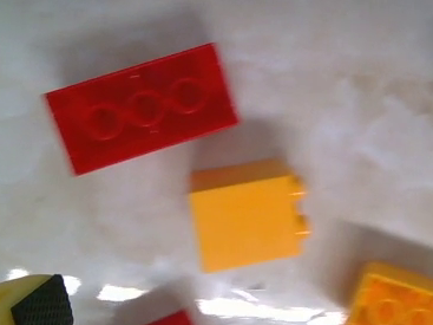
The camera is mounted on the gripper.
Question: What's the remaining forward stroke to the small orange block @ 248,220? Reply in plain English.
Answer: The small orange block @ 248,220 lies ahead of the gripper tips, along the gripper axis, by 7.0 cm.

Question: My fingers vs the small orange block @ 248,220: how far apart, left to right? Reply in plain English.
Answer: Laterally, the small orange block @ 248,220 lies away from the gripper tips by 0.8 cm to the left.

